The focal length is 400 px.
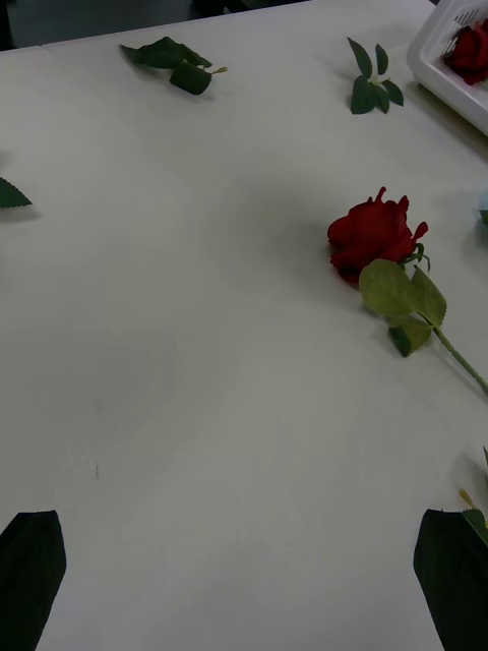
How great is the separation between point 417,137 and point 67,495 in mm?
588

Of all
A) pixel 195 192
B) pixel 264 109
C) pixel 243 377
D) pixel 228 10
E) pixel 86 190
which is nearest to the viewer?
pixel 243 377

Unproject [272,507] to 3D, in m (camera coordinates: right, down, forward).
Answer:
(0.019, 0.113, 0.246)

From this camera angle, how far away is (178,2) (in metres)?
2.089

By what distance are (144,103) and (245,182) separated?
0.131 meters

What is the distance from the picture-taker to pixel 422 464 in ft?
0.968

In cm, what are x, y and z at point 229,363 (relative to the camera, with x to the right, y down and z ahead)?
(-0.9, 2.7, 28.4)

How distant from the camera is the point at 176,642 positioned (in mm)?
199

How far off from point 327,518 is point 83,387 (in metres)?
0.175

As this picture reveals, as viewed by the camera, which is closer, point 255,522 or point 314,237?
point 255,522

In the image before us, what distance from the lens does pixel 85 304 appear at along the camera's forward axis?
0.271 m

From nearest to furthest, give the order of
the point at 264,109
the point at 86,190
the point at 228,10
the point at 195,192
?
the point at 86,190, the point at 195,192, the point at 264,109, the point at 228,10

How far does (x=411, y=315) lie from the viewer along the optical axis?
0.344 metres

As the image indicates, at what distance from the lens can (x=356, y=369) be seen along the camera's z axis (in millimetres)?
318

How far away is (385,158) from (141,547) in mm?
489

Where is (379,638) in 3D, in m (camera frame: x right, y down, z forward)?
(0.080, 0.182, 0.229)

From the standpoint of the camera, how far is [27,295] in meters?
0.262

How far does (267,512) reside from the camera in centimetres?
24.4

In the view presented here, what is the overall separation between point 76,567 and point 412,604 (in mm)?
201

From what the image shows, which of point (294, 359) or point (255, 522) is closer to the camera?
point (255, 522)

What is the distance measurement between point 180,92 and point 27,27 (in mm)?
1720

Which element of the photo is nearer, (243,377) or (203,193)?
(243,377)

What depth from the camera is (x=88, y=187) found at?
32.1 cm
